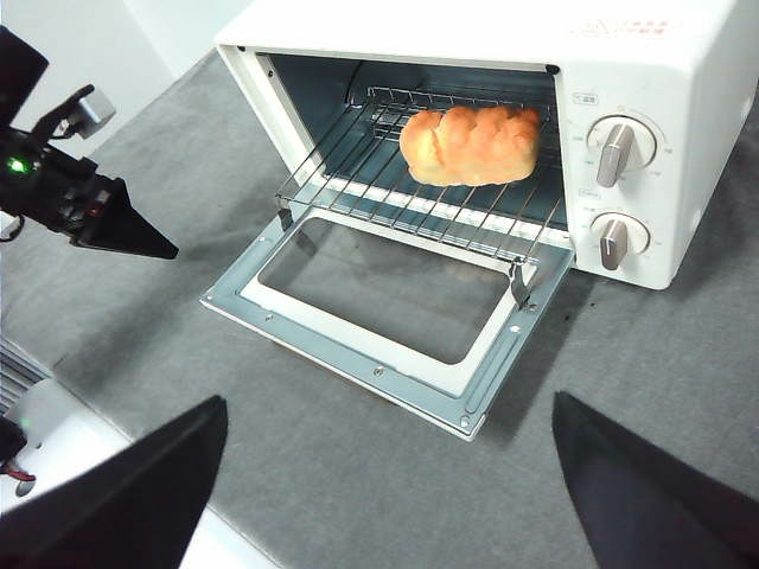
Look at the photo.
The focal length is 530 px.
Question: what's the side-to-side gap from the fingers to the oven near x=664, y=71
Report lengths in mm. No need to be exact.
Answer: right 128 mm

Question: Can you tell how far the oven near x=664, y=71 is from the camera, in mm? No need to be exact.
Answer: 250 mm

Question: Along the gripper frame's vertical axis, how far is the oven near x=664, y=71 from where the gripper points, in mm? No need to be exact.
Answer: up 73 mm

